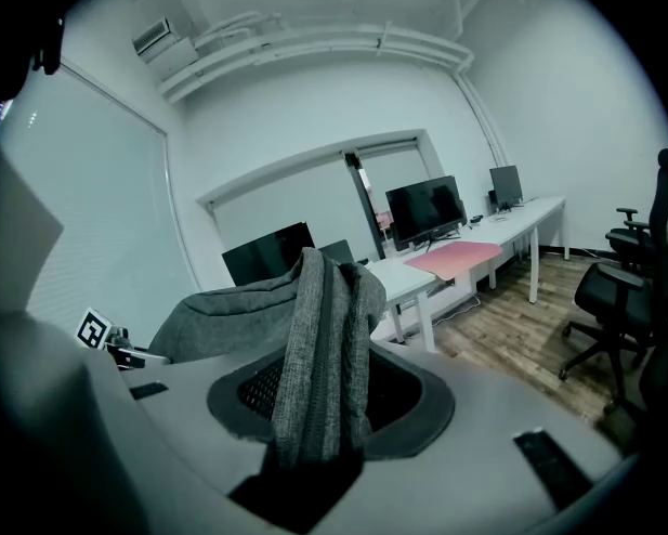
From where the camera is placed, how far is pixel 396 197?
979mm

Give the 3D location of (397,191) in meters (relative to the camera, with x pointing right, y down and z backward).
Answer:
(0.418, -0.497, -0.969)

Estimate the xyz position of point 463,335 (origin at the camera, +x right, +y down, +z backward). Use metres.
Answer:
(1.053, 0.557, -1.078)

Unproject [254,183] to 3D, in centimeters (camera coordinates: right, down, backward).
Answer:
(-68.2, -72.1, -123.5)

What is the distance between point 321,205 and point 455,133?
1.633m

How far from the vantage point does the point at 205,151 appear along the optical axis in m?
0.996

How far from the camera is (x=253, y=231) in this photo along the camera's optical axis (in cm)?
129.6

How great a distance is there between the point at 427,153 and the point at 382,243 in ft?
3.377

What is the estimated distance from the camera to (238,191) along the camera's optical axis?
1.228 metres

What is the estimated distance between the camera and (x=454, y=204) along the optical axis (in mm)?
1013

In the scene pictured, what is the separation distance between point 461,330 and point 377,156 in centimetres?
173.1

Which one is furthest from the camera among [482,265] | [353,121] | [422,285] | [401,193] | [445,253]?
[482,265]

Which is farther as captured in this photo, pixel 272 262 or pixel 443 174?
pixel 443 174

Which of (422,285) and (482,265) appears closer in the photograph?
(422,285)

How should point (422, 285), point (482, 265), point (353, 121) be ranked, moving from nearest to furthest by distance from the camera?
point (422, 285)
point (353, 121)
point (482, 265)

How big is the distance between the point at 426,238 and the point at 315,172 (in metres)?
1.067

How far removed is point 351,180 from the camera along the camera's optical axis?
1318mm

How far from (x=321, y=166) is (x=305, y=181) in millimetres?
192

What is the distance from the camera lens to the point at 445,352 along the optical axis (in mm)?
1024

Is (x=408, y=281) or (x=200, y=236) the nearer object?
(x=408, y=281)

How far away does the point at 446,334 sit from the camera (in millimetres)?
1183

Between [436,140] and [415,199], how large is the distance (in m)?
0.895

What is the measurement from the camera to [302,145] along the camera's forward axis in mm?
1087
